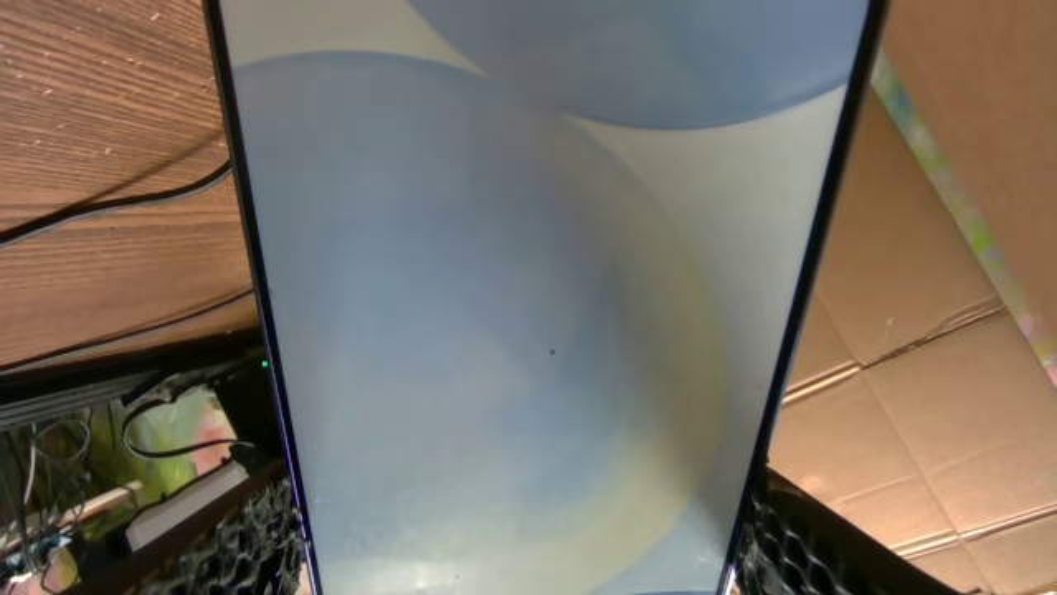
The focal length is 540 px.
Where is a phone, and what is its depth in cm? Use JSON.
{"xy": [537, 171], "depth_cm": 6.9}
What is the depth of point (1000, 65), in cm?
55.3
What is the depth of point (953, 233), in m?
0.798
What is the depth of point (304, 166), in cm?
6.9
